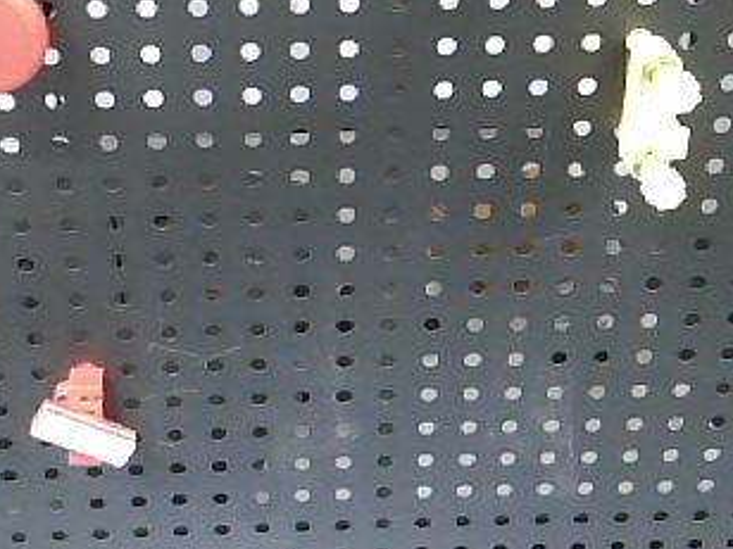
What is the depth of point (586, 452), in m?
0.45
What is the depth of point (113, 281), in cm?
41.1
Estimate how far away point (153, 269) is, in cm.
40.9
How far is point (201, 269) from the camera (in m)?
0.41
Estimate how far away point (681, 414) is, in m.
0.45
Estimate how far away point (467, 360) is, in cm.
43.1
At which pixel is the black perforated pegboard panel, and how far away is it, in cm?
(115, 117), 38.2 cm
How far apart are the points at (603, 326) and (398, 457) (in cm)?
9.4
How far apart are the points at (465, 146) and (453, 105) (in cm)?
1.6
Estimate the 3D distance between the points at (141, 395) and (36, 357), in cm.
4.1
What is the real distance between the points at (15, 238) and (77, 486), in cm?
11.3
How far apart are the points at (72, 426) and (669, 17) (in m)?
0.25
